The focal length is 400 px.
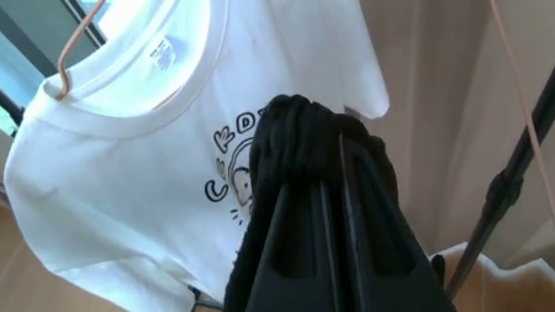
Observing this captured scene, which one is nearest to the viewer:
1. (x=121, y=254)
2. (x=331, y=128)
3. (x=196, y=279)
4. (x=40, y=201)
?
(x=331, y=128)

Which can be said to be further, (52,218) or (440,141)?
(440,141)

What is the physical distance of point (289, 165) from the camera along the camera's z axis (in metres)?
0.11

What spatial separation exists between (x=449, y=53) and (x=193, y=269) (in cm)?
51.3

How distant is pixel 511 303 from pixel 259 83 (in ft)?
3.55

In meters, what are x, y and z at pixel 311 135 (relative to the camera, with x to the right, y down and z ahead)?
(0.010, -0.006, 0.121)

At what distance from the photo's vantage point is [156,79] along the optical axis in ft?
1.31

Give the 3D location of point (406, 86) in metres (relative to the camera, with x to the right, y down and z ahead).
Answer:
(0.236, -0.126, 0.729)

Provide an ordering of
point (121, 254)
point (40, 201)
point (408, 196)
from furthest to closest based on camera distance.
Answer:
point (408, 196)
point (121, 254)
point (40, 201)

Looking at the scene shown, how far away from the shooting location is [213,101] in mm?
469

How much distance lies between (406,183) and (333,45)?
61.1 cm

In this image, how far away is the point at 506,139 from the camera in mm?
711

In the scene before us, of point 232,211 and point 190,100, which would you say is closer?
point 190,100

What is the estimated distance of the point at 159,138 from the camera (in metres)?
0.43

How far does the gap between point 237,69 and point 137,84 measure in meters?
0.12

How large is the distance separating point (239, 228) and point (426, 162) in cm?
50.2

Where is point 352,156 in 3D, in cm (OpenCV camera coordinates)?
(2.2, 0.0, 11.9)

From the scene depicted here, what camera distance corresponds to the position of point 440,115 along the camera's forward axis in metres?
0.73

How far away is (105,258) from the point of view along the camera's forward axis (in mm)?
452

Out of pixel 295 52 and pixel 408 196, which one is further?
pixel 408 196

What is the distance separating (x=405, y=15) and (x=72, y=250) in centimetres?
53.0

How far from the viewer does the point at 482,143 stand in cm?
71.6

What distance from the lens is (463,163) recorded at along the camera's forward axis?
78.2 cm
